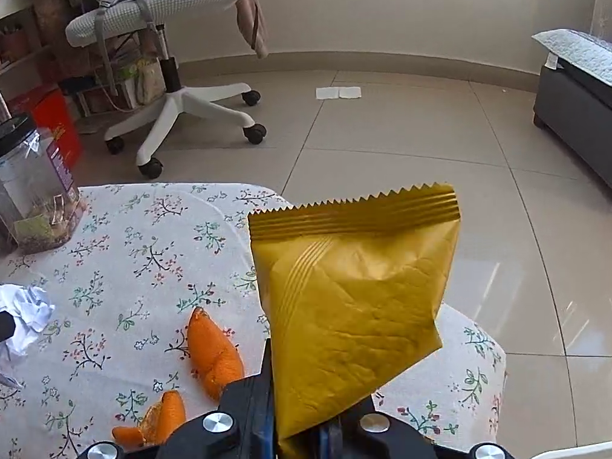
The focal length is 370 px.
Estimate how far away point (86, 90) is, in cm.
139.7
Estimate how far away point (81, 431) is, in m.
0.237
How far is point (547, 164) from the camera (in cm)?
89.4
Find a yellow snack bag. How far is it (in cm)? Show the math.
Pixel: (354, 275)
Edge pixels: (272, 365), (441, 345)
Size in pixels = √((441 - 272)² + (365 - 345)²) = 170 px
Physical size ≈ 3.9 cm
Depth = focal length × physical size / size in pixels = 370 × 3.9 / 170 = 8.5 cm
